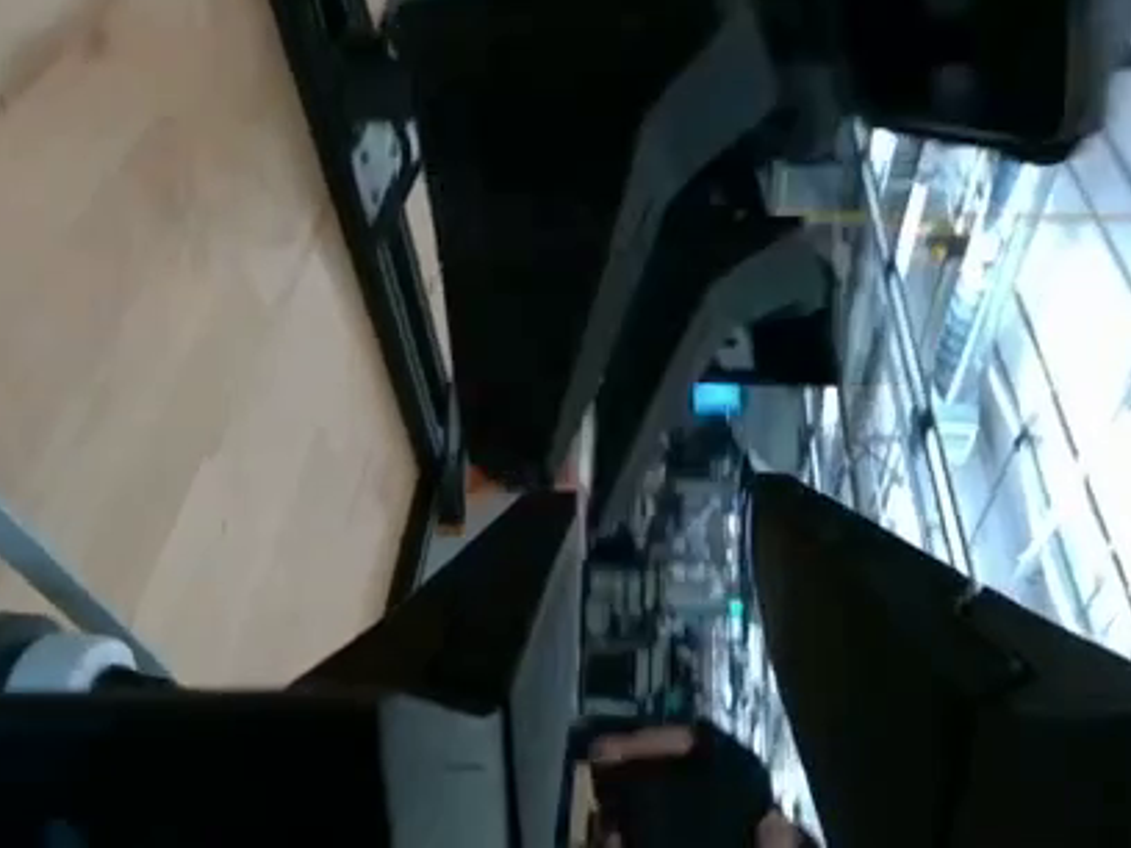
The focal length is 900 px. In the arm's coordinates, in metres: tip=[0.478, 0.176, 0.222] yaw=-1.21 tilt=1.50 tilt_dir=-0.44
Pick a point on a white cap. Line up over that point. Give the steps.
White cap: pixel (67, 658)
Spot straight below the gripper: left of the image
Error right in the image ≈ 0.084 m
Error up in the image ≈ -0.010 m
Image right, in the arm's axes = (cos(yaw), sin(yaw)) = (cos(-1.21), sin(-1.21)) = (0.353, -0.936)
Image up, in the arm's axes = (-sin(yaw), cos(yaw)) = (0.936, 0.353)
Move = error right × image right + error up × image up = 0.084 × (0.353, -0.936) + (-0.010) × (0.936, 0.353) = (0.020, -0.082) m
Target = tip + move = (0.478, 0.176) + (0.020, -0.082) = (0.498, 0.094) m
Distance to move = √(0.020² + (-0.082)²) = 0.084 m
Lined up before moving (within 0.02 m)? 0.084 ≥ 0.02, so no
